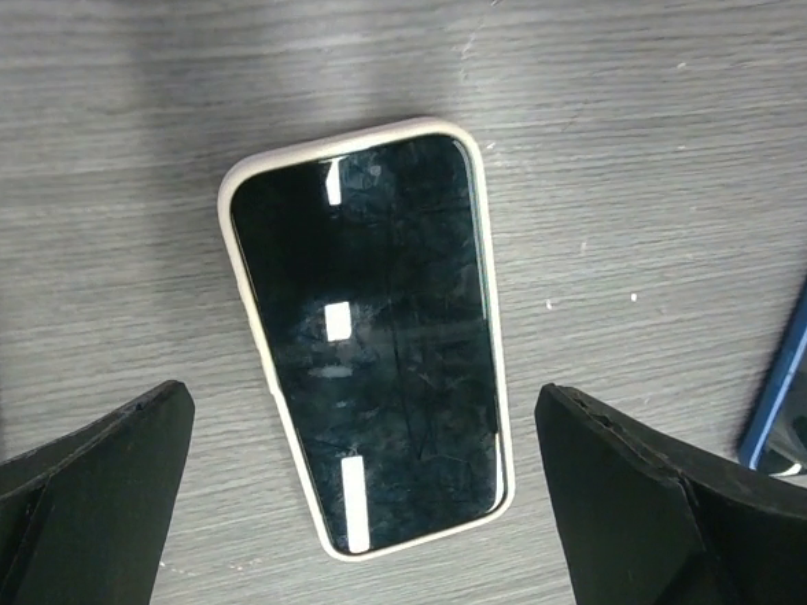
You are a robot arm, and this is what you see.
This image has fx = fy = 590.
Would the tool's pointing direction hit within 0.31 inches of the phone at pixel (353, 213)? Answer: No
